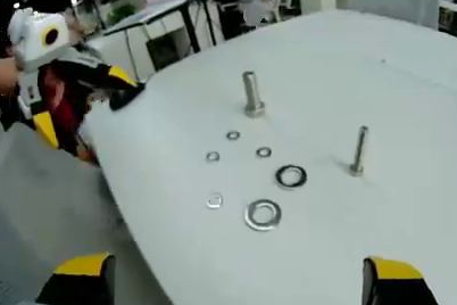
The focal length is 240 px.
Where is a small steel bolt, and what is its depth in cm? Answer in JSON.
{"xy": [256, 107], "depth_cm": 34.8}
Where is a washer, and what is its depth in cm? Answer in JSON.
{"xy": [263, 204], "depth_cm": 24.7}
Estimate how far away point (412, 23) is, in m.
0.688
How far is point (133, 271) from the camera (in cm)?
22.4
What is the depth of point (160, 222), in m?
0.257
